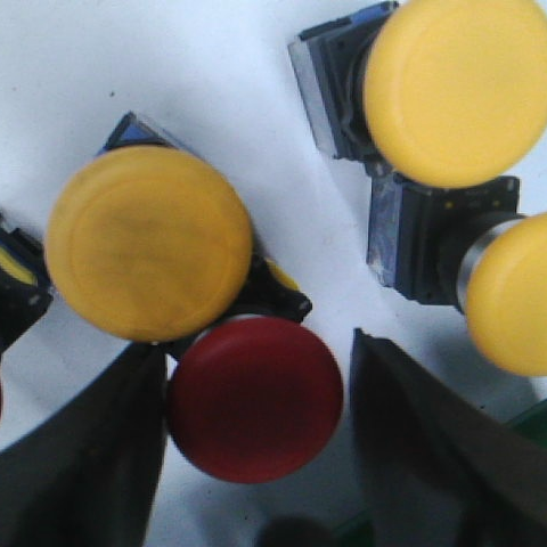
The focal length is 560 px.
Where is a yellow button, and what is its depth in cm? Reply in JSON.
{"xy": [464, 73], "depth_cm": 10.3}
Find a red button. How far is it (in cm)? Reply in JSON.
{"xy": [255, 390], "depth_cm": 11.5}
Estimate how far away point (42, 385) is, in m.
0.19
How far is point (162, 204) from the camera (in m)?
0.10
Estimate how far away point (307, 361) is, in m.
0.12
